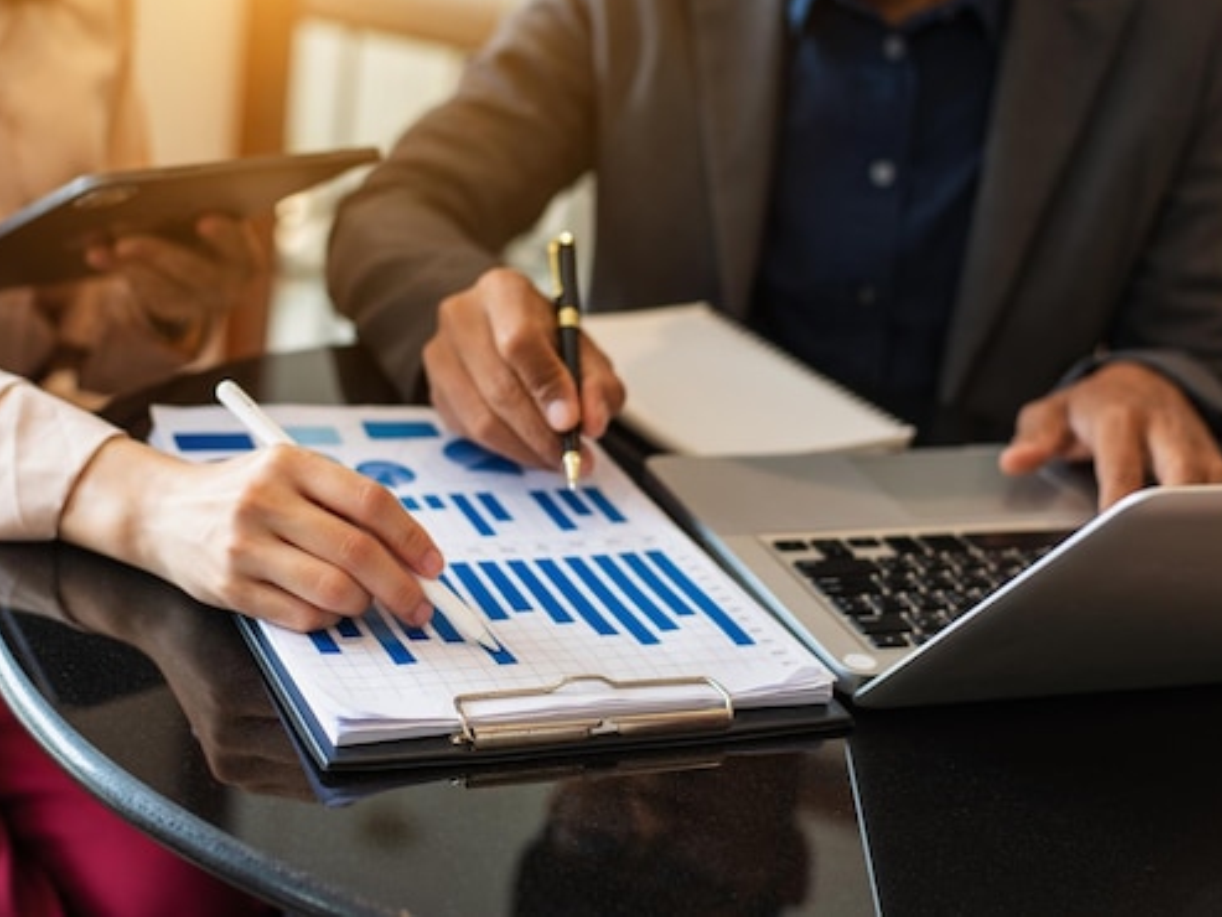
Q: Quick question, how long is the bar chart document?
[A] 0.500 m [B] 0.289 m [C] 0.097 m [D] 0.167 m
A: B
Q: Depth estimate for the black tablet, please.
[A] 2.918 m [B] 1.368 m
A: B
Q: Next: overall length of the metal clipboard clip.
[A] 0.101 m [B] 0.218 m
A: A
